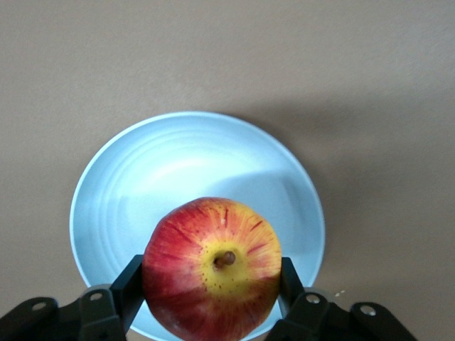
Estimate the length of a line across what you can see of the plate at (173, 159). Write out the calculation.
Physical size: about 18.8 cm
Edges: (72, 198), (318, 198)
Apparent size = 318 - 72 = 246 px
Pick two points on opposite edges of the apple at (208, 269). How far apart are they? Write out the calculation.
Physical size: about 6.7 cm
Edges: (142, 269), (280, 269)
Apparent size = 280 - 142 = 138 px
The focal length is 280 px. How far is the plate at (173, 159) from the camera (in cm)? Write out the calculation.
Depth = focal length * physical size / apparent size = 280 * 18.8 / 246 = 21.4 cm
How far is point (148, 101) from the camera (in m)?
0.22
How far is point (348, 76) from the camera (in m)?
0.21
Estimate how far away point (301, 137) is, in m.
0.22
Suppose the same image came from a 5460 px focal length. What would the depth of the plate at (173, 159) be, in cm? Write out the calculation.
Depth = focal length * physical size / apparent size = 5460 * 18.8 / 246 = 417.3 cm
